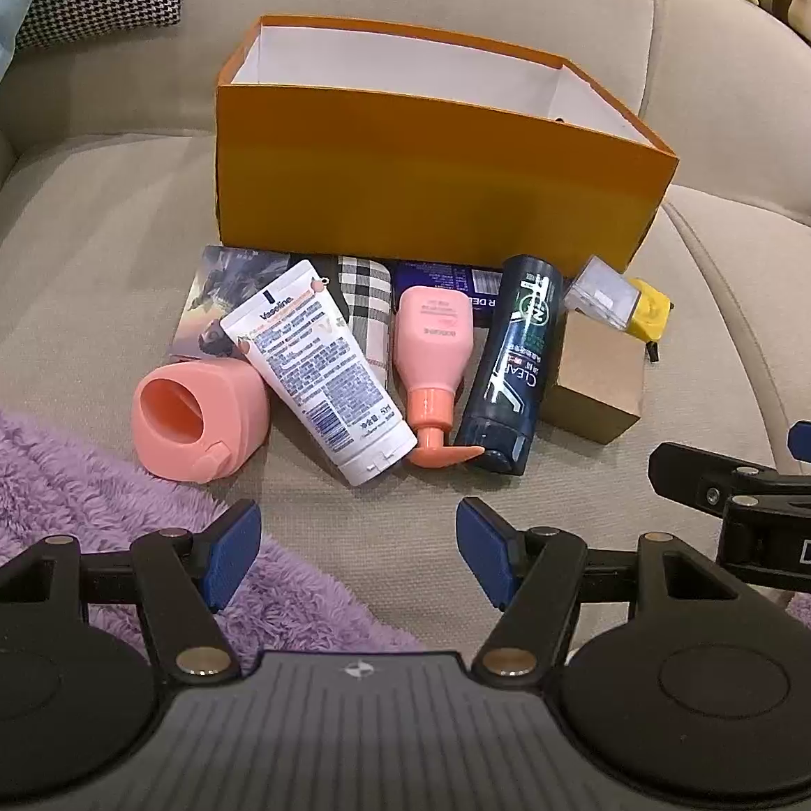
Prompt: Would turning the camera to the right make the pink cup drift toward the edge of the frame?
Response: yes

Prompt: To bring the pink cup to the middle of the view, should the viewport pan left or right?
Response: left

Prompt: In the sentence 'the orange-rimmed box at <365, 137> is ___ than the Vaseline tube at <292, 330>', which word makes the sentence false, smaller or bigger?
Response: smaller

